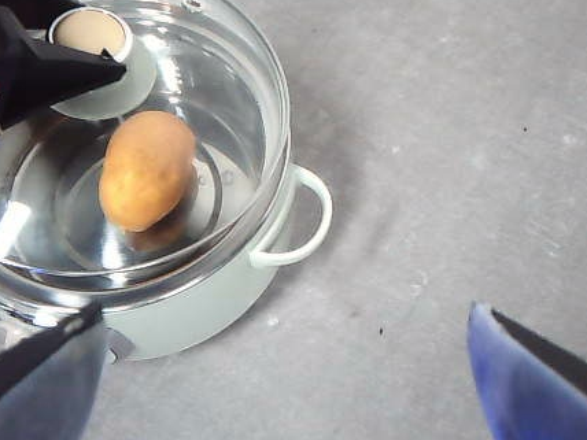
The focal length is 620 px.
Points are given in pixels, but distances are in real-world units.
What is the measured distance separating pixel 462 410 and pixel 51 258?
1.067ft

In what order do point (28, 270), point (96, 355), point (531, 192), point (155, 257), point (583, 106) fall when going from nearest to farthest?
point (96, 355)
point (28, 270)
point (155, 257)
point (531, 192)
point (583, 106)

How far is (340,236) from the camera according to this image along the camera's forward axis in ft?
1.725

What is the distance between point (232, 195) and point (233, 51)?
0.349 ft

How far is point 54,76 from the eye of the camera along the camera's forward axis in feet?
1.106

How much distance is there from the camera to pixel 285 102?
410 mm

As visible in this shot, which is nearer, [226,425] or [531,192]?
[226,425]

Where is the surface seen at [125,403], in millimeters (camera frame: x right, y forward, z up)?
(-125, 466, -137)

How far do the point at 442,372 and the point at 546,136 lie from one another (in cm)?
24.4

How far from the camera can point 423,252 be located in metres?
0.522

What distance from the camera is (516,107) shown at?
583 mm

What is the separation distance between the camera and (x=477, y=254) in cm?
52.2

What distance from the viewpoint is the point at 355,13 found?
62.7 cm

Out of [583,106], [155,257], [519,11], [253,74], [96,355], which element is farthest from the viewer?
[519,11]

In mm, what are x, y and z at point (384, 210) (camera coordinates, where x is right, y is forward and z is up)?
(79, 537, 8)

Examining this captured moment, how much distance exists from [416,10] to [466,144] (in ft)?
0.536

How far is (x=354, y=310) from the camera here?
50.0cm

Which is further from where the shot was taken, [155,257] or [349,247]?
[349,247]

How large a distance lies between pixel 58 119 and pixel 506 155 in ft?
1.266

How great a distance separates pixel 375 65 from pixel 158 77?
0.238 meters

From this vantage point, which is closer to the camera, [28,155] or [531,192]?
[28,155]

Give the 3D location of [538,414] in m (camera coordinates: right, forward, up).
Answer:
(0.040, 0.102, -0.031)

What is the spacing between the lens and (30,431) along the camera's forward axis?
0.090 m
